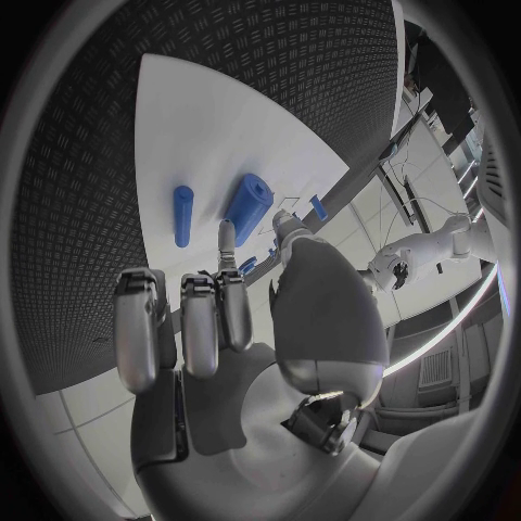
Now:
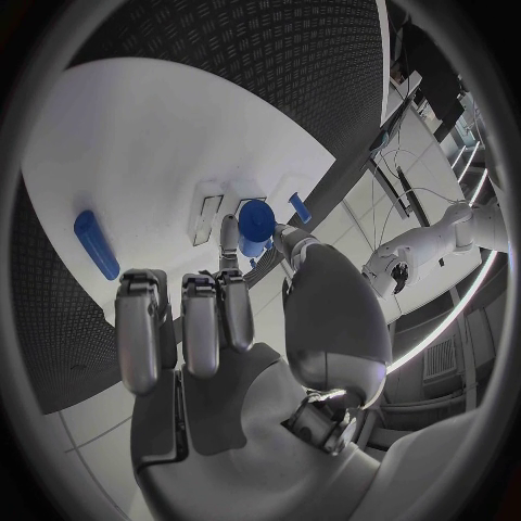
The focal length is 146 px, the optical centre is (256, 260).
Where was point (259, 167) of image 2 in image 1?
[296, 174]
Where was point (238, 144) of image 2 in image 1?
[288, 157]
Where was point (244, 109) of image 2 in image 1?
[297, 134]
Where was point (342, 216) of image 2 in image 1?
[349, 218]
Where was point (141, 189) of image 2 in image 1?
[222, 178]
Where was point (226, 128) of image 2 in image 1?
[284, 146]
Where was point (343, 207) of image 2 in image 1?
[350, 210]
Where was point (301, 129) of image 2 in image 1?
[328, 148]
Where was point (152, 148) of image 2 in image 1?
[240, 151]
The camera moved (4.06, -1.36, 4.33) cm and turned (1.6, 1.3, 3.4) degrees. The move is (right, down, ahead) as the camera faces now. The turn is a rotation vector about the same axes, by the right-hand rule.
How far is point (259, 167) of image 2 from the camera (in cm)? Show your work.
Match in image 1: (296, 174)
Lens distortion: too large to triangulate
Depth: about 14.0 cm
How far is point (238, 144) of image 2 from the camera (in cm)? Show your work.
Match in image 1: (288, 157)
Lens distortion: too large to triangulate
Depth: about 10.3 cm
